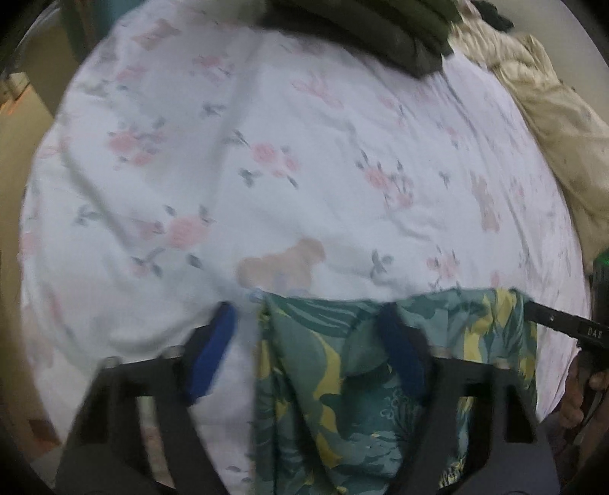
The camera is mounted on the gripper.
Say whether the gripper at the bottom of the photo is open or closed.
Open.
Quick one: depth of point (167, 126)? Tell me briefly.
Point (167, 126) has a depth from the camera of 13.3 centimeters.
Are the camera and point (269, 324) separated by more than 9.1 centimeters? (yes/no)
Yes
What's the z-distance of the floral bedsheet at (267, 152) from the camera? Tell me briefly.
The estimated depth of the floral bedsheet at (267, 152) from the camera is 14.7 centimeters.
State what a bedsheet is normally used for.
It is used to cover a mattress so that it stays clean and is comfortable to sleep on.
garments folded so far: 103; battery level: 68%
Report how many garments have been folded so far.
103 garments.
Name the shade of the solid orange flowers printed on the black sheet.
The sheet is white rather than black, and its printed flowers are pink rather than orange.
